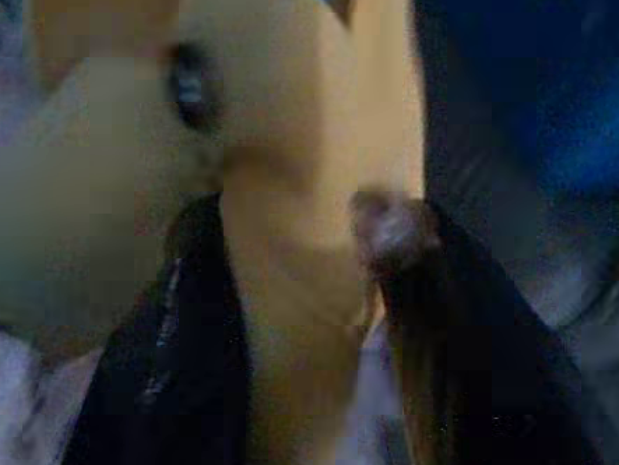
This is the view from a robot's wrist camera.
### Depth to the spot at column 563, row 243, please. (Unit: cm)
About 52.4 cm

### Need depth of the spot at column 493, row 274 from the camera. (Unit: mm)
About 76 mm

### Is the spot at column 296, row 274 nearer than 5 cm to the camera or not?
No

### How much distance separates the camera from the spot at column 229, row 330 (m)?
About 0.065 m

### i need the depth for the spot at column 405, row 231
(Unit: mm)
About 77 mm

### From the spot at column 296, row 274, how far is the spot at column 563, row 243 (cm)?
About 50.6 cm

